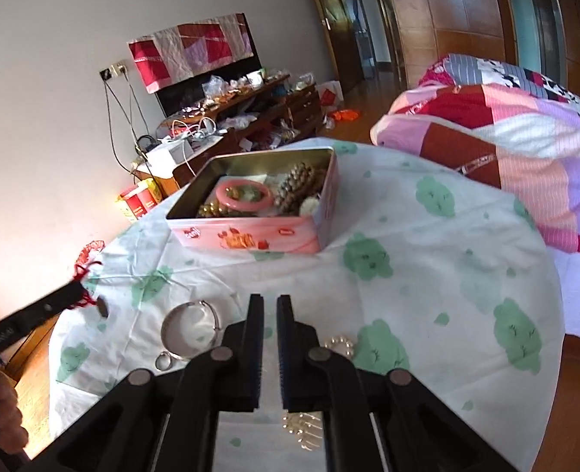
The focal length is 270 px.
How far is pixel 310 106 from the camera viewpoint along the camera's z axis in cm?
188.9

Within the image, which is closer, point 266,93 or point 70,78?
point 70,78

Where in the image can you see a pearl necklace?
(341, 345)

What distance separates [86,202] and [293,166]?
1.401 m

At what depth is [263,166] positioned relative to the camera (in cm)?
39.4

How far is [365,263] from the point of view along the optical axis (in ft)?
0.808

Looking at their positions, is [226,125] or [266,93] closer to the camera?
[226,125]

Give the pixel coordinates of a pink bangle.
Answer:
[244,196]

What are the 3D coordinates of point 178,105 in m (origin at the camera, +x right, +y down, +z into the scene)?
(-0.651, -0.782, 1.334)

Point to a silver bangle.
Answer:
(189, 327)

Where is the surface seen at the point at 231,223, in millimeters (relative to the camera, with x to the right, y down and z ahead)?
(-61, -13, 276)

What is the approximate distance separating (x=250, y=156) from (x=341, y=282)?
0.241 m

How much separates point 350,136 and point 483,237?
6.151 ft

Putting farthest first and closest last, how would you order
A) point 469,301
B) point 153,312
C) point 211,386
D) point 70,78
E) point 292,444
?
1. point 70,78
2. point 153,312
3. point 469,301
4. point 292,444
5. point 211,386

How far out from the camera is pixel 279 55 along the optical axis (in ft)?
6.594

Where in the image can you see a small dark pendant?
[102,306]

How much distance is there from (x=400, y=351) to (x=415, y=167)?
0.823 ft

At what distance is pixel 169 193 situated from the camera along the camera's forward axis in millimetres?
1315

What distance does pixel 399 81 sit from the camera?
311.9 cm

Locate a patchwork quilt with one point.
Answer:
[512, 148]

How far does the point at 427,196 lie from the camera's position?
0.920 feet

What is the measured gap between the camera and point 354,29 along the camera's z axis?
9.485ft

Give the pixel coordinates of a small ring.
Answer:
(164, 360)
